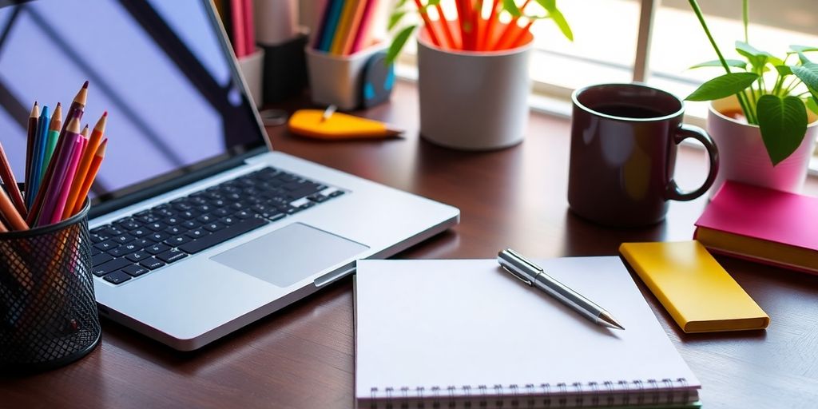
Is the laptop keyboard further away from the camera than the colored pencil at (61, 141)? Yes
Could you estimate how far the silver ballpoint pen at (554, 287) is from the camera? Approximately 931 mm
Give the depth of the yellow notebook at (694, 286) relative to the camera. Approximately 955 mm
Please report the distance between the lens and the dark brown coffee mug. Approximately 1025 mm
